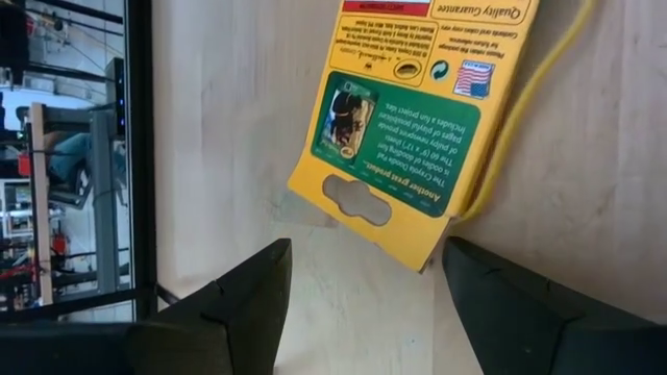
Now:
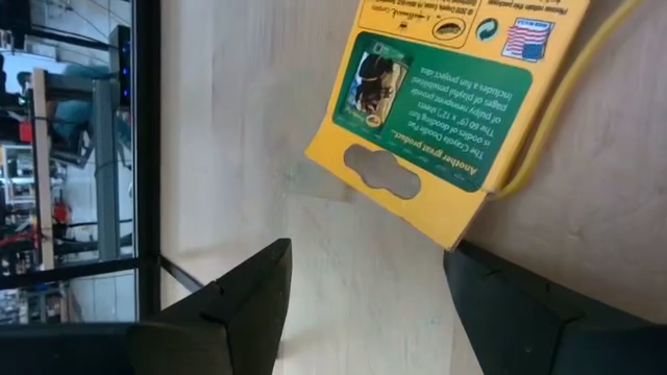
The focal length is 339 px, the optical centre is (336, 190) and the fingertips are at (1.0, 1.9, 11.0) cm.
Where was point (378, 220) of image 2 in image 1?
[358, 245]
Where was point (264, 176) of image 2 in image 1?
[251, 204]
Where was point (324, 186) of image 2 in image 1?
[308, 214]
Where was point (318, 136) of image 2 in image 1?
[298, 168]
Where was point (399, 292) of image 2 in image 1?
[381, 314]
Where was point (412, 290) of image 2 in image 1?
[392, 312]
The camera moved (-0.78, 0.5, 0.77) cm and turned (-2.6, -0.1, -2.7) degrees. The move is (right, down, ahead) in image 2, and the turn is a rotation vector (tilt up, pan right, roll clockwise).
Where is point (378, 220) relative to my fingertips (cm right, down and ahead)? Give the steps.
Same point in image 1: (358, 245)
Lens distortion: small
With the camera's turn undone = (358, 245) rotated by (2.6, 0.1, 2.7) degrees = (356, 230)
Parallax in x = 356 - 378 = -22 px
Pixels from centre = 356 - 336 = 20 px
Depth = (focal length * move right - pixels from centre * move ahead) / parallax = (339 * (-0.78) - 20 * 0.77) / (-22) = (-264.42 - 15.4) / (-22) = -279.82 / (-22) = 12.7 cm
Right of the camera = (x - centre x) * depth / focal length = (378 - 336) * 12.7 / 339 = 1.6 cm
Down from the camera = (y - centre y) * depth / focal length = (220 - 190) * 12.7 / 339 = 1.1 cm
From the fingertips = (right, down, depth) - fingertips = (1.6, 1.1, 12.7) - (1.0, 1.9, 11.0) = (0.6, -0.8, 1.7) cm
Between the fingers? no
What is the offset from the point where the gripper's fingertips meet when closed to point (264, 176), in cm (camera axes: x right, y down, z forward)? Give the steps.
Same point in image 1: (251, 204)
Lens distortion: small, but the shift is too small to rely on once the turn is undone
Estimated depth ~ 18.9 cm
Right of the camera = (x - centre x) * depth / focal length = (264 - 336) * 18.9 / 339 = -4.0 cm
Down from the camera = (y - centre y) * depth / focal length = (176 - 190) * 18.9 / 339 = -0.8 cm
From the fingertips = (right, down, depth) - fingertips = (-4.0, -0.8, 18.9) - (1.0, 1.9, 11.0) = (-5.0, -2.7, 7.9) cm
Between the fingers? no
